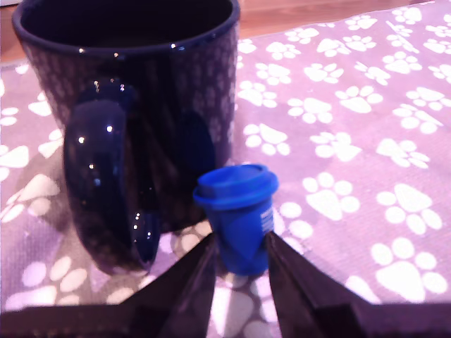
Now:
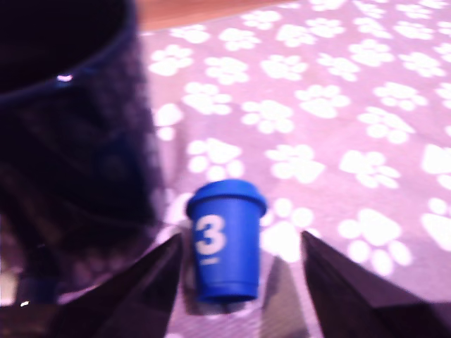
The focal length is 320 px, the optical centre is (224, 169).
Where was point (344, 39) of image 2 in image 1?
[377, 51]
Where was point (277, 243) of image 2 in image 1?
[322, 205]
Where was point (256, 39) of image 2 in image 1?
[297, 50]
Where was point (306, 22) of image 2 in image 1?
[342, 38]
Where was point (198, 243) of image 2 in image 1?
moved
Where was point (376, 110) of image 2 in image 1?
[408, 106]
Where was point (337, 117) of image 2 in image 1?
[373, 111]
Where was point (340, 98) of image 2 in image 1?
[375, 97]
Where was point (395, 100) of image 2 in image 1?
[425, 102]
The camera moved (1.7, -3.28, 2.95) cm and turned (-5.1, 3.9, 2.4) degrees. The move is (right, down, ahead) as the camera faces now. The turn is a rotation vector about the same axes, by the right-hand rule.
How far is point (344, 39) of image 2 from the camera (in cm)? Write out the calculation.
Same point in image 1: (377, 51)
Lens distortion: small
With the camera's turn undone = (377, 51) rotated by (5.1, -3.9, -2.4) degrees = (351, 16)
Parallax in y = 16 - 39 = -23 px
Pixels from centre = 16 - 169 = -153 px
Depth = (focal length * move down - pixels from centre * move ahead) / parallax = (320 * (-3.28) - (-153) * 2.95) / (-23) = (-1049.6 - (-451.35)) / (-23) = -598.25 / (-23) = 26.0 cm
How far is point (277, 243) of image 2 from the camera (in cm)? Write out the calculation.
Same point in image 1: (322, 205)
Lens distortion: small
With the camera's turn undone = (322, 205) rotated by (5.1, -3.9, -2.4) degrees = (299, 172)
Parallax in y = 172 - 243 = -71 px
Pixels from centre = 172 - 169 = 3 px
Depth = (focal length * move down - pixels from centre * move ahead) / parallax = (320 * (-3.28) - 3 * 2.95) / (-71) = (-1049.6 - 8.85) / (-71) = -1058.45 / (-71) = 14.9 cm
